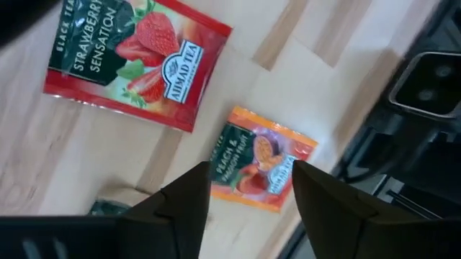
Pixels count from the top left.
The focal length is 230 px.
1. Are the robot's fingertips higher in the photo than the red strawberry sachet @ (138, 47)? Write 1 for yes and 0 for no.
0.
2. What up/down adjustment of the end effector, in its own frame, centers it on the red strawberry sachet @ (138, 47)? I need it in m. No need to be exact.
Move the gripper 0.06 m up.
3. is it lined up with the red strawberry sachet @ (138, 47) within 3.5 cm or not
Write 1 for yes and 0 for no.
0
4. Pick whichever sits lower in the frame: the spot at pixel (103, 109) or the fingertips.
In the frame, the fingertips appear lower than the spot at pixel (103, 109).
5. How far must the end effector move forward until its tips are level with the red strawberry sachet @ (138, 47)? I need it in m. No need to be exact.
The red strawberry sachet @ (138, 47): 0.03 m.
